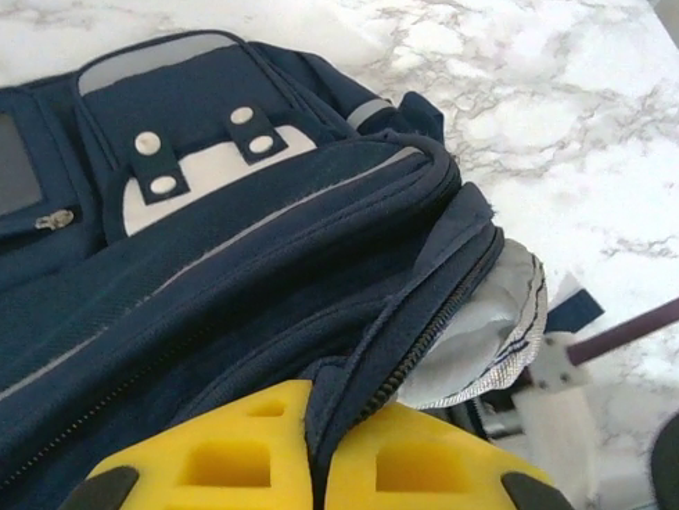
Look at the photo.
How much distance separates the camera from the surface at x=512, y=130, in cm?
48.6 centimeters
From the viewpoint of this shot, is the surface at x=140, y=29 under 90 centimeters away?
yes
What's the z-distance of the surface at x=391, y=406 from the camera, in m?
0.081 meters
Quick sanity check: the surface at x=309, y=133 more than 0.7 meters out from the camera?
no
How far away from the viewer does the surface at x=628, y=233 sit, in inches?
18.3 inches
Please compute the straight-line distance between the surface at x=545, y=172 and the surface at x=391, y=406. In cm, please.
43.8 centimeters
